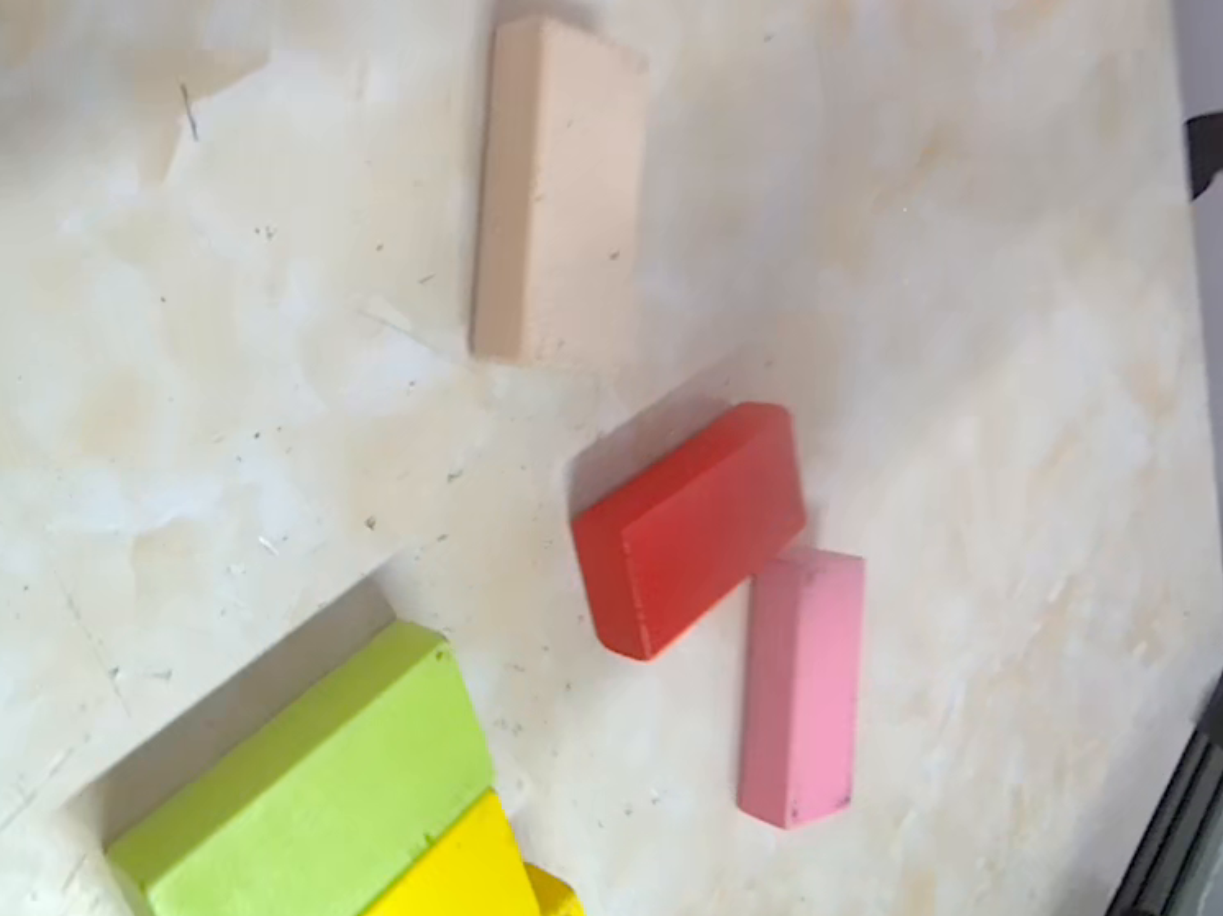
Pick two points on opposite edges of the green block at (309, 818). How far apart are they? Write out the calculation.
Physical span ≈ 3.3 cm
Edges: (247, 739), (374, 900)
Span in the image = √((374 - 247)² + (900 - 739)²) = 205 px
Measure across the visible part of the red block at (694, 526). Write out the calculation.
Physical span ≈ 3.3 cm
Edges: (652, 466), (736, 585)
Span in the image = √((736 - 652)² + (585 - 466)²) = 146 px
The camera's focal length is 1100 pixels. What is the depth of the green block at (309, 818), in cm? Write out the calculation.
Depth = focal length · physical span / span in the image = 1100 · 3.3 / 205 = 17.7 cm
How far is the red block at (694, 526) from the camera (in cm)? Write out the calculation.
Depth = focal length · physical span / span in the image = 1100 · 3.3 / 146 = 24.9 cm
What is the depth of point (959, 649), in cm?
35.5
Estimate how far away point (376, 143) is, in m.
0.19
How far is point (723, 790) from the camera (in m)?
0.27
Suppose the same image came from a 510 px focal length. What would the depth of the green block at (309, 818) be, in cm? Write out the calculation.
Depth = focal length · physical span / span in the image = 510 · 3.3 / 205 = 8.2 cm
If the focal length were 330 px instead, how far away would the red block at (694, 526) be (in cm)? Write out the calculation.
Depth = focal length · physical span / span in the image = 330 · 3.3 / 146 = 7.5 cm
